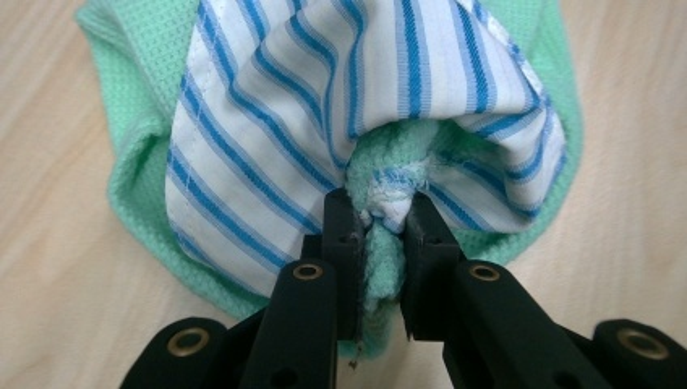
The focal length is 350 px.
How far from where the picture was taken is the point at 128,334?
0.110 meters

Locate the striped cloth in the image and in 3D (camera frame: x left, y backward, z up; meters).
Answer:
[308, 98], at (0.009, -0.094, 0.026)

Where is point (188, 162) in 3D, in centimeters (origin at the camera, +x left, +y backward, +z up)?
(4.0, -9.1, 0.8)

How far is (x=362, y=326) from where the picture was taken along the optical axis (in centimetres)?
8.5

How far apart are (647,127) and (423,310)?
112 mm

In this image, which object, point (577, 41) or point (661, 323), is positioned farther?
point (577, 41)

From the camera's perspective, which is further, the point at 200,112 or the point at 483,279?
the point at 200,112

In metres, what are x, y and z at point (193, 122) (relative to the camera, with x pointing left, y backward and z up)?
(0.040, -0.093, 0.019)

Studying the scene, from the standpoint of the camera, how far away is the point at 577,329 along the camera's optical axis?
0.109 meters

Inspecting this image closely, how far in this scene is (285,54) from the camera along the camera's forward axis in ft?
0.298

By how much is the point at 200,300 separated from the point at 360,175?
54mm

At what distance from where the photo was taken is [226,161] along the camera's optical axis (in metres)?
0.094

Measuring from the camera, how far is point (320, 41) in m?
0.087

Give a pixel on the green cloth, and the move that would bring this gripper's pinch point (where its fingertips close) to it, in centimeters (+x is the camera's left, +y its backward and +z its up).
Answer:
(130, 73), offset (7.5, 0.6, 4.5)

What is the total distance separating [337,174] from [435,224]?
1.15 inches

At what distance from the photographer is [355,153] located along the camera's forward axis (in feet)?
0.300

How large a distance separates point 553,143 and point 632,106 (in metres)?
0.066

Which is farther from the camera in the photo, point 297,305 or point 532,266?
point 532,266

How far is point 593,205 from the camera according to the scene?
0.386 ft
